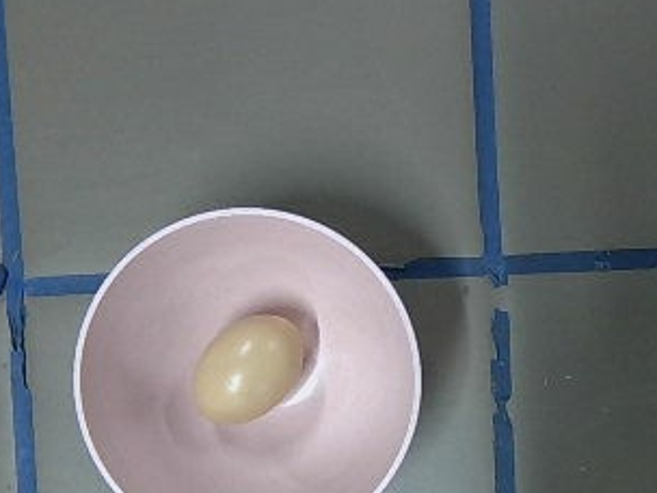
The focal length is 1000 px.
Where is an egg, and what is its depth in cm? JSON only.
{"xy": [251, 362], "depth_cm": 45.7}
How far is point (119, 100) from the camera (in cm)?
49.2
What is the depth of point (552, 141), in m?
0.489
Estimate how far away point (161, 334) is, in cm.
47.3
